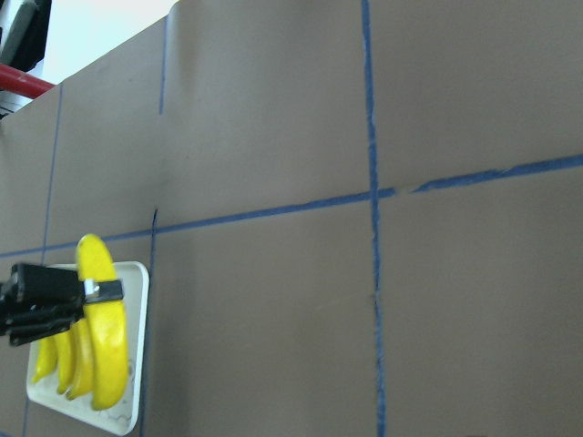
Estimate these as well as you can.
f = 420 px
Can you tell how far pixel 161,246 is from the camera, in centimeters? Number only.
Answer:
68.3
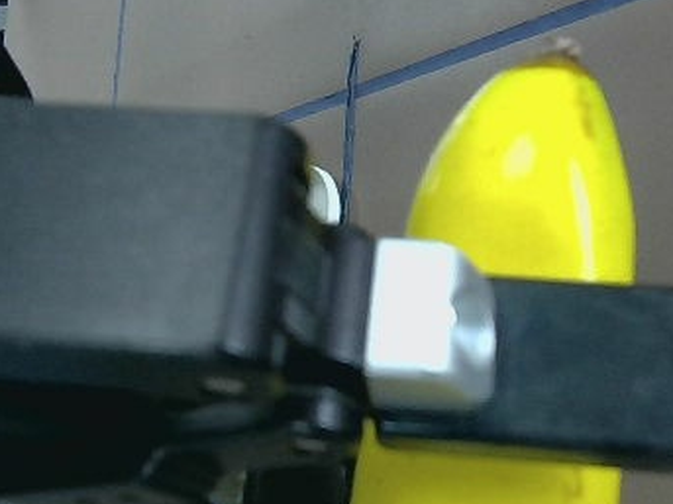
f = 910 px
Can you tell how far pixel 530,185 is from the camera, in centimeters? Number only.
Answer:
13.3
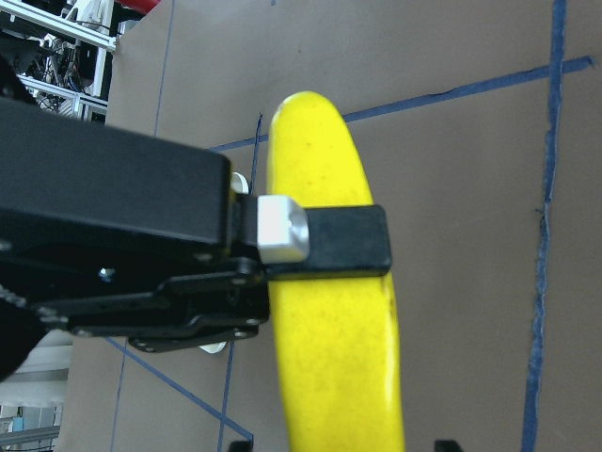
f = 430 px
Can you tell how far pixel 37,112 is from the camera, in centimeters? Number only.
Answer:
9.9
